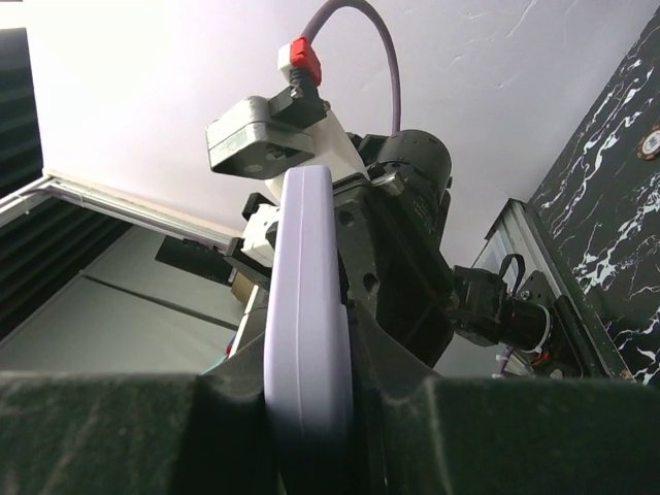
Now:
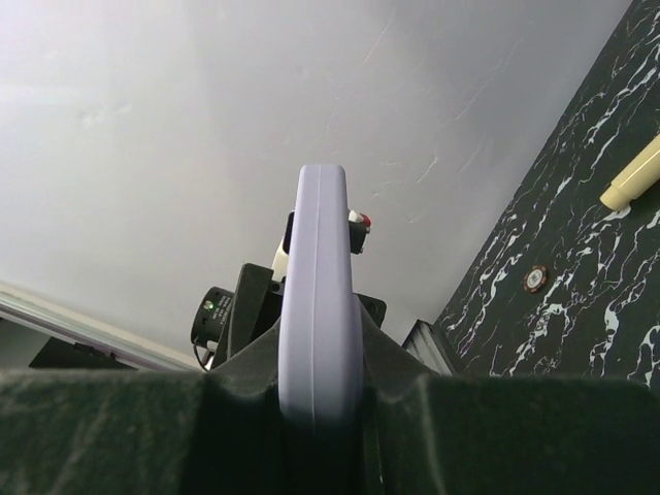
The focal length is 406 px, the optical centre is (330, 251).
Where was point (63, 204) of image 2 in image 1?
[148, 112]
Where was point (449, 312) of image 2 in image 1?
[544, 189]
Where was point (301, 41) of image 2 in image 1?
out of view
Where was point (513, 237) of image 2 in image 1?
[631, 91]
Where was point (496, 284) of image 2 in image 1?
[603, 152]
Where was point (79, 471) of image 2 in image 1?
on the gripper
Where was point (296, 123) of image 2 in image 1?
out of view
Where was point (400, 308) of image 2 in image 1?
[489, 187]
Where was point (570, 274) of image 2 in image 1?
out of view
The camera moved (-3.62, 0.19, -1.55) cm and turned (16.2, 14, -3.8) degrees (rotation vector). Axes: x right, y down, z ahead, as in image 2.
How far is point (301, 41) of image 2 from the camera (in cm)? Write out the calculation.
In image 1: out of view, so can't triangulate
Depth ≈ 66.7 cm
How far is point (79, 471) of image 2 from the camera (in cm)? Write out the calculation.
In image 1: it moves with the camera, so can't triangulate
Depth ≈ 3.0 cm
